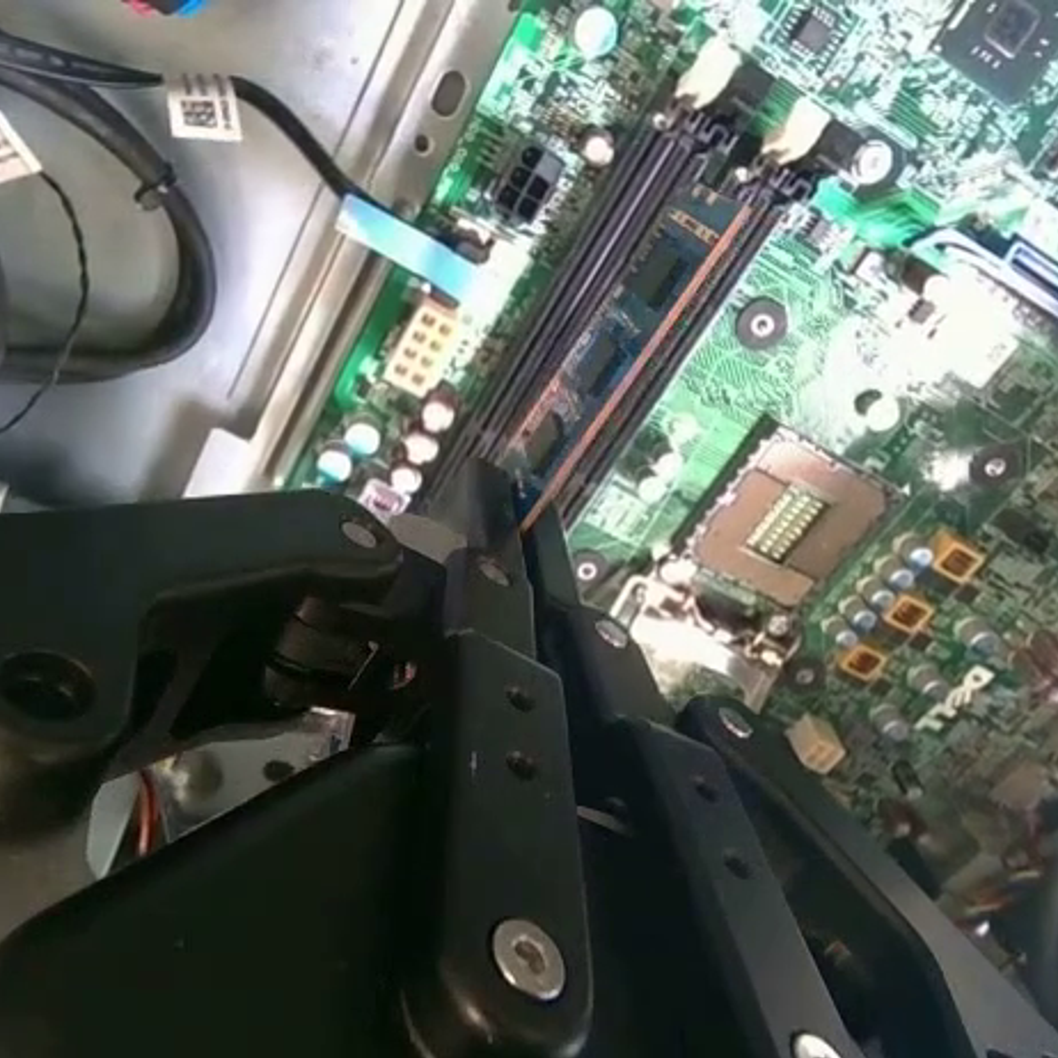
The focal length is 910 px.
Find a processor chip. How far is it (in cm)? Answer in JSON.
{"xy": [791, 516], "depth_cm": 23.3}
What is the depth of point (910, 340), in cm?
21.1
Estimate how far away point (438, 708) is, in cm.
9.2
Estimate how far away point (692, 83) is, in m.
0.17
